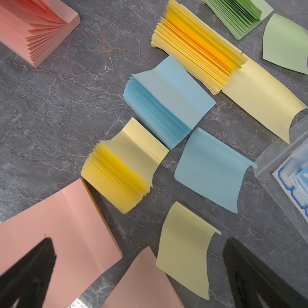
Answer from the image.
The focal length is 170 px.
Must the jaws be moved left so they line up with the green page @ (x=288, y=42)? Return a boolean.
False
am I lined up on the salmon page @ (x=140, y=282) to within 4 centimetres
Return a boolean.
False
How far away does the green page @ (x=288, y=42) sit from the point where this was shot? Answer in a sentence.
I'd estimate 27.5 centimetres.
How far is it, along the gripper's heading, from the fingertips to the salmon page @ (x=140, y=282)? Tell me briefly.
Still 3.2 centimetres.
